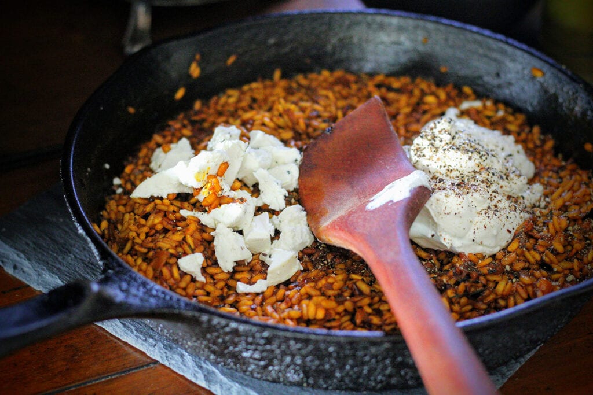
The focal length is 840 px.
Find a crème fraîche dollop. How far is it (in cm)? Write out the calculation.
Location: (471, 186)
Edges: (453, 107), (484, 253)
Apparent size = sqrt((484 - 453)^2 + (253 - 107)^2) = 149 px
Actual size ≈ 7.5 cm
Distance = focal length * actual size / apparent size = 840 * 7.5 / 149 = 42.3 cm
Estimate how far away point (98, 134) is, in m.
0.440
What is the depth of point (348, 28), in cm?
51.8
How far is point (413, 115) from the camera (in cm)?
49.5
